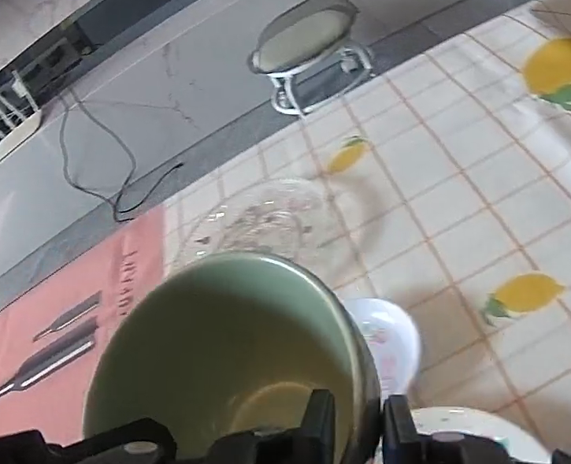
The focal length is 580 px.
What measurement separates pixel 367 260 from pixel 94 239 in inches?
53.01

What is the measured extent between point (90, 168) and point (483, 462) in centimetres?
171.0

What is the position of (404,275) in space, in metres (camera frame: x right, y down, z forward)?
(0.079, 0.029, 0.390)

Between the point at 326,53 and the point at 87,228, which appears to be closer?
the point at 326,53

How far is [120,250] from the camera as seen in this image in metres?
0.614

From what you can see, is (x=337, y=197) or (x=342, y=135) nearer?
(x=337, y=197)

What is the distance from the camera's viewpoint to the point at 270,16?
4.911 ft

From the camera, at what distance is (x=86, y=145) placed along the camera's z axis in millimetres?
1623

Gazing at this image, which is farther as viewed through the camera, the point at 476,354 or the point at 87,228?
the point at 87,228

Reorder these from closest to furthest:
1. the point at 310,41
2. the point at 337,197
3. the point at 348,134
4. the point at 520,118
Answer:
the point at 520,118 → the point at 337,197 → the point at 348,134 → the point at 310,41

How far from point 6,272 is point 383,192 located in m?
1.725

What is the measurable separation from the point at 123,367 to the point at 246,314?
0.046 meters

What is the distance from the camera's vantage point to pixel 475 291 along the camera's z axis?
0.350 metres

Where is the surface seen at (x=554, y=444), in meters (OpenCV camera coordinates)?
(0.132, 0.106, 0.259)

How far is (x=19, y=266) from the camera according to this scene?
1812mm

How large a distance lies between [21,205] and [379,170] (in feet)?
4.979

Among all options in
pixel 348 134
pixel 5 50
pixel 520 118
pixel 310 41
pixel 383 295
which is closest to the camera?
pixel 383 295

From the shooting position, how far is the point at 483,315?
33.5 cm

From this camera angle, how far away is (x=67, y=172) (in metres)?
1.664

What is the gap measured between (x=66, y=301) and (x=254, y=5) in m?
1.101

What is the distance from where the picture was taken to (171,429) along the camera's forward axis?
18.6 cm

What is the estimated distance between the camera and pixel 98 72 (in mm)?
1631

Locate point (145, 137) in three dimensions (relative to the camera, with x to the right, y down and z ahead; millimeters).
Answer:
(-401, -269, 1639)
